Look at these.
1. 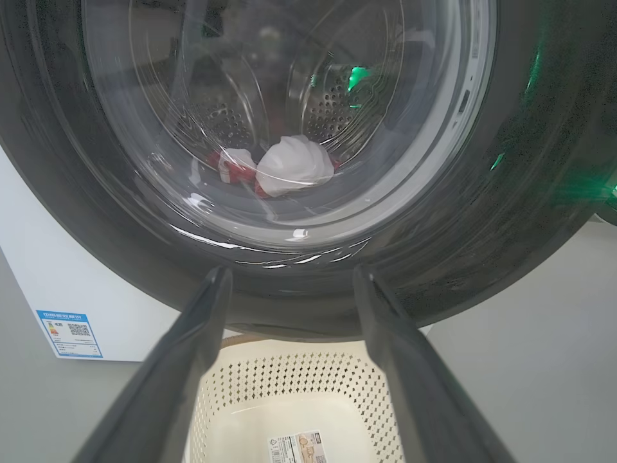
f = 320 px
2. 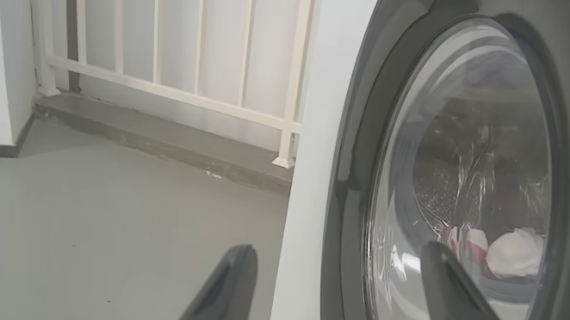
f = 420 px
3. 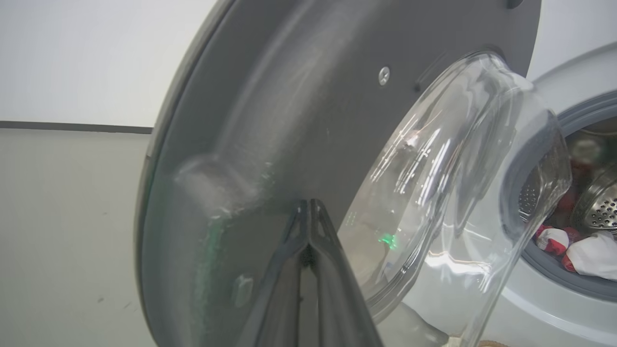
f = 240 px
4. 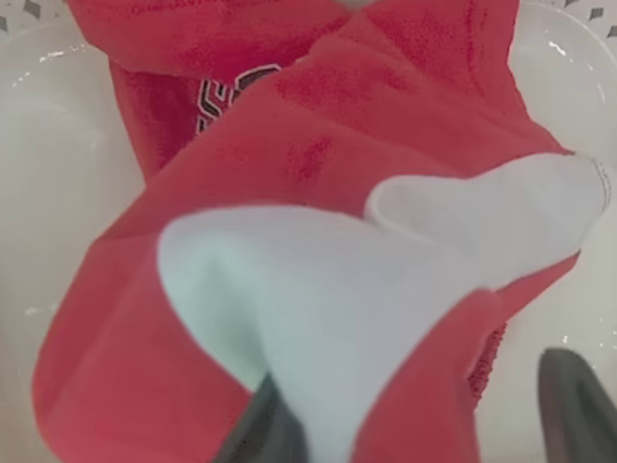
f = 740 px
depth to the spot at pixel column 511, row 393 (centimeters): 25.1
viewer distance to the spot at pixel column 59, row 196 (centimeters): 26.0
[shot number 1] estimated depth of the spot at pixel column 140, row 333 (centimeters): 43.1
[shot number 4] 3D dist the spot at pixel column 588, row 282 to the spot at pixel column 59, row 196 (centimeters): 18.3
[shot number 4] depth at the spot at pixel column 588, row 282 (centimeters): 24.2
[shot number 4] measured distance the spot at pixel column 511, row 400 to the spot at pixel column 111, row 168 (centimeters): 16.1
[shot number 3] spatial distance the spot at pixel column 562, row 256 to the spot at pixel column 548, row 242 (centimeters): 2.9
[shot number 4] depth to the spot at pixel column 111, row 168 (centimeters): 26.2
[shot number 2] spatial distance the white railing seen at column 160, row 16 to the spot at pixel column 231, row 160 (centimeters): 50.4
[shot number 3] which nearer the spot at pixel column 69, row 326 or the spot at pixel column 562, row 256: spot at pixel column 562, row 256
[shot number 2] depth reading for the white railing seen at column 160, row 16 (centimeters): 140.1
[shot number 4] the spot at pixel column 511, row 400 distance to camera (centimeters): 25.0
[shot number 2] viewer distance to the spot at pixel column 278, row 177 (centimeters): 137.6
